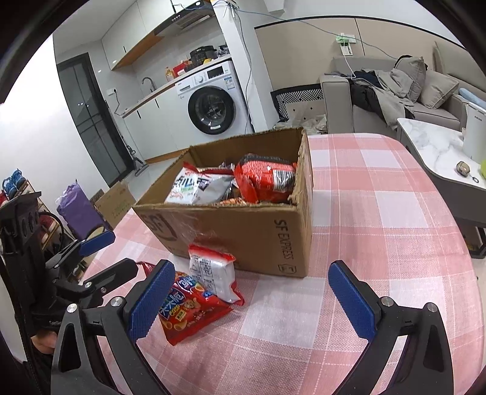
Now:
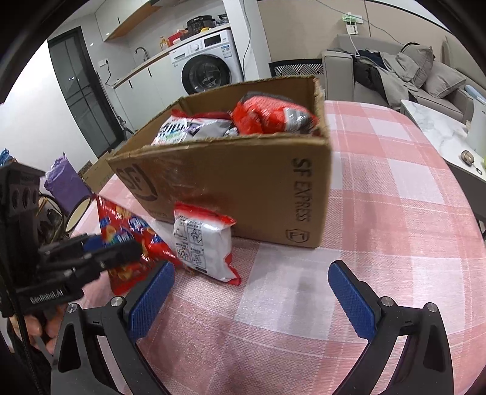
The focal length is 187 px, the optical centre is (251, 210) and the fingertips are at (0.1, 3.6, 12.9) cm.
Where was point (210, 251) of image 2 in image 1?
[218, 281]
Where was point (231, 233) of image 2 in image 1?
[235, 267]
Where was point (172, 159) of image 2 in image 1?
[189, 215]
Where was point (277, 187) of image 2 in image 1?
[266, 237]
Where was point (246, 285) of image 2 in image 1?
[249, 306]
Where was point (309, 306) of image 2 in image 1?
[299, 322]
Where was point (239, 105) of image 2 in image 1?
[239, 166]
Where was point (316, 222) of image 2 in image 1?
[298, 259]
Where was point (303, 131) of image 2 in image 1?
[288, 187]
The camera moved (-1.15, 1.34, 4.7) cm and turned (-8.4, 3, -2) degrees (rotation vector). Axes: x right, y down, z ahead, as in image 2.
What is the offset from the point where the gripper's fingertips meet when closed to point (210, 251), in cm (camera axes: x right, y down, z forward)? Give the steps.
Match in image 1: (218, 281)
Lens distortion: small
With the camera's turn undone = (218, 281) rotated by (8.4, -3, 2) degrees = (208, 250)
Parallax in x = 208 - 210 = -2 px, too small to triangulate
Depth by eye ≈ 14.0 cm
Right of the camera = (x - centre x) × depth / focal length = (210 - 251) × 14.0 / 187 = -3.1 cm
Down from the camera = (y - centre y) × depth / focal length = (251 - 210) × 14.0 / 187 = 3.1 cm
From the fingertips = (right, down, depth) - fingertips = (-3.1, 3.1, 14.0) - (0.1, 3.6, 12.9) = (-3.2, -0.5, 1.1) cm
Between the fingers? maybe
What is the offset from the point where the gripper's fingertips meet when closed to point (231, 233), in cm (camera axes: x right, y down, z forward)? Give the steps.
Match in image 1: (235, 267)
Lens distortion: small
With the camera's turn undone = (235, 267) rotated by (8.4, -3, 2) degrees = (224, 238)
Parallax in x = 224 - 231 = -7 px, too small to triangulate
Depth by eye ≈ 18.0 cm
Right of the camera = (x - centre x) × depth / focal length = (231 - 251) × 18.0 / 187 = -1.9 cm
Down from the camera = (y - centre y) × depth / focal length = (233 - 210) × 18.0 / 187 = 2.2 cm
From the fingertips = (right, down, depth) - fingertips = (-1.9, 2.2, 18.0) - (0.1, 3.6, 12.9) = (-2.0, -1.4, 5.1) cm
Between the fingers? no
